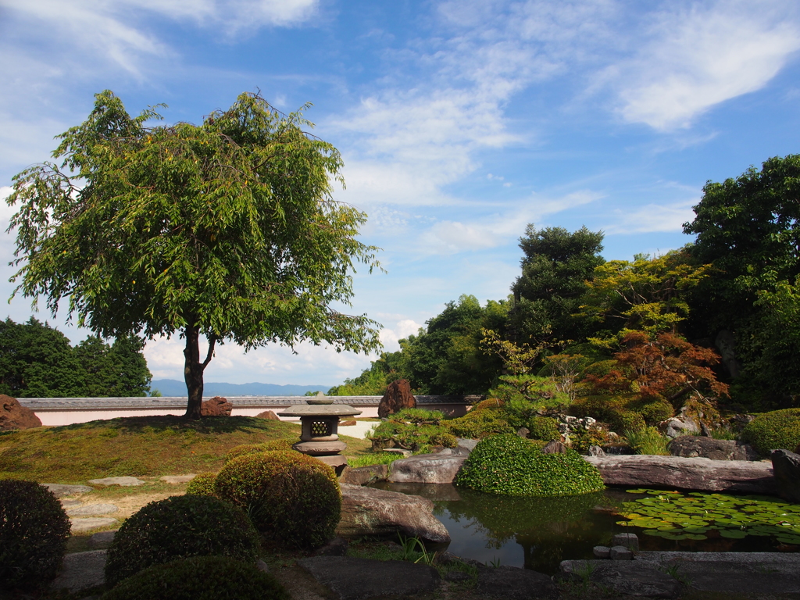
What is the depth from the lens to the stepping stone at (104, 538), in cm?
449.2
